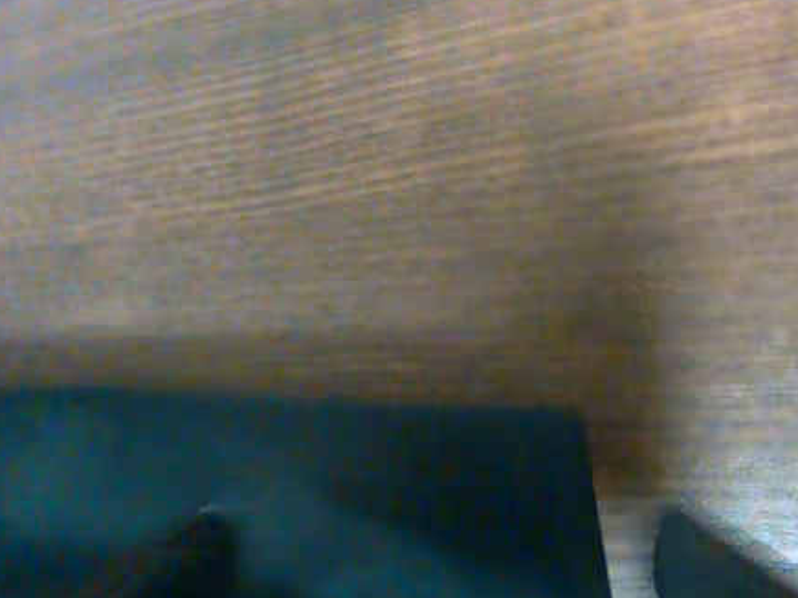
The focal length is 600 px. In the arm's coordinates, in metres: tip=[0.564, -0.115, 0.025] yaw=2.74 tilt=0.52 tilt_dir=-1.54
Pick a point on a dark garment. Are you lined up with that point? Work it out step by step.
Dark garment: pixel (411, 510)
Where the gripper would land: (469, 495)
Error right in the image ~ -0.012 m
Error up in the image ~ -0.004 m
Image right, in the arm's axes = (cos(yaw), sin(yaw)) = (cos(2.74), sin(2.74)) = (-0.920, 0.391)
Image up, in the arm's axes = (-sin(yaw), cos(yaw)) = (-0.391, -0.920)
Move = error right * image right + error up * image up = -0.012 * (-0.920, 0.391) + (-0.004) * (-0.391, -0.920) = (0.013, -0.001) m
Goal = tip + move = (0.564, -0.115) + (0.013, -0.001) = (0.577, -0.116) m
Length of the move = sqrt(0.013**2 + (-0.001)**2) = 0.013 m
Lined up (within 0.02 m)? 0.013 < 0.02, so yes
